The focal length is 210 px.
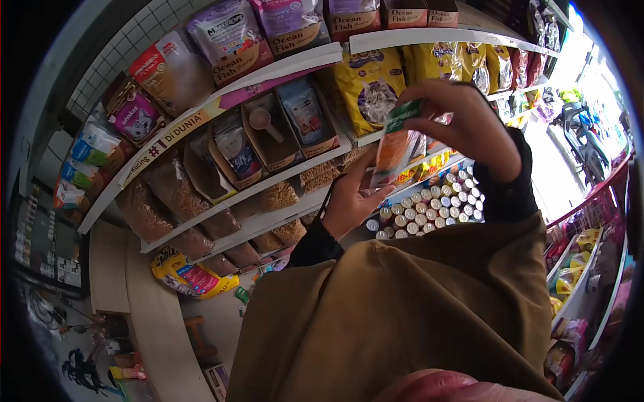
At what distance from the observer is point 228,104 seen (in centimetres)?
28.7

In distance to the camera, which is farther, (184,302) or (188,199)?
(184,302)

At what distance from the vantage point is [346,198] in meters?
0.288

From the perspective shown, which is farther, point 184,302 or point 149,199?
point 184,302

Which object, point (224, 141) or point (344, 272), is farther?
point (224, 141)

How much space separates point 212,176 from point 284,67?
1.448 ft

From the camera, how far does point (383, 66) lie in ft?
1.455

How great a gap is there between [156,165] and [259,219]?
0.505 meters

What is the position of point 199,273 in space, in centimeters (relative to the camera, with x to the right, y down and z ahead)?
(-75.2, 39.4, 103.2)

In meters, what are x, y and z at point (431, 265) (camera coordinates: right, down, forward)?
(0.157, 0.086, 0.269)

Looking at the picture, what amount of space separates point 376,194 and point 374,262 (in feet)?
0.350

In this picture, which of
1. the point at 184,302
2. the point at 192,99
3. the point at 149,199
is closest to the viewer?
the point at 192,99

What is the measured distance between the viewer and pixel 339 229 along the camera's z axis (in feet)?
1.009

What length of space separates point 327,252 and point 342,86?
41.1cm

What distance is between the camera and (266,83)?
0.284m

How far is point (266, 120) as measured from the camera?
0.511m

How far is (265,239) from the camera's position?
967 mm

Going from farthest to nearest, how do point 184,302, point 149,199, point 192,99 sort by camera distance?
point 184,302 → point 149,199 → point 192,99

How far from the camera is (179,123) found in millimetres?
267

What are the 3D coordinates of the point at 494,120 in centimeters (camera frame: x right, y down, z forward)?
(16.5, -8.5, 13.9)

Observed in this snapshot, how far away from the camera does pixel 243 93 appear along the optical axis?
0.285m

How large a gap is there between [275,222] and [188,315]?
1.068m

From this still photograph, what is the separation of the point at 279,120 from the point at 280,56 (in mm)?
310
